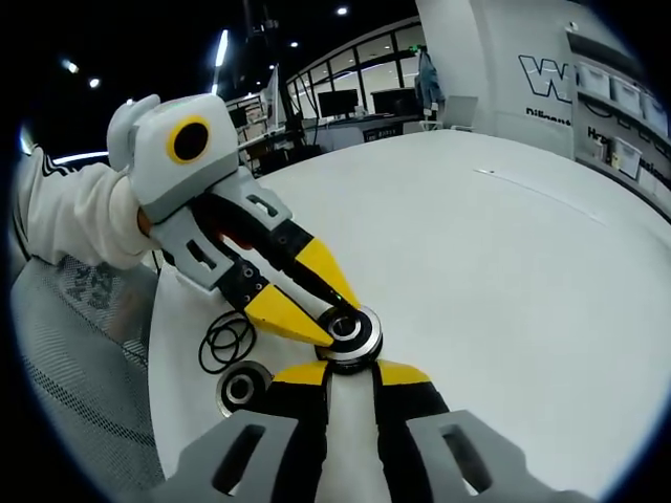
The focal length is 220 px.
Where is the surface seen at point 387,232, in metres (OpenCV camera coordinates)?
(0.043, -0.026, 0.229)

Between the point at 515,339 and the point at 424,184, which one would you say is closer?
the point at 515,339

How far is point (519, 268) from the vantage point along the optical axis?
15.1cm

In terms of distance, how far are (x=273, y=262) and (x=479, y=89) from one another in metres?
2.444

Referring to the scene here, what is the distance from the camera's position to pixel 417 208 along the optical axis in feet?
0.857

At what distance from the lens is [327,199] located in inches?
12.86

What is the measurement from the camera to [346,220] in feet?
0.866

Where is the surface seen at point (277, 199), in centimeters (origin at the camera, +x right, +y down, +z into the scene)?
(-4.5, -3.8, 13.8)

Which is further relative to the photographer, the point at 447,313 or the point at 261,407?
the point at 447,313

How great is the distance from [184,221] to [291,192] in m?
0.304

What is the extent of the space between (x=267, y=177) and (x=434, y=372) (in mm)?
576

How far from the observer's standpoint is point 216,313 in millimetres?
174

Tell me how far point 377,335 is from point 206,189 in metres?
0.139

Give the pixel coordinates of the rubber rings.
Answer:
(224,342)

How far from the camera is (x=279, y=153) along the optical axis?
3.015m

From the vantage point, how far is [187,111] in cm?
7.3

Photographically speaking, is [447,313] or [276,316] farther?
[447,313]

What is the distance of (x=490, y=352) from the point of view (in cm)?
10.6
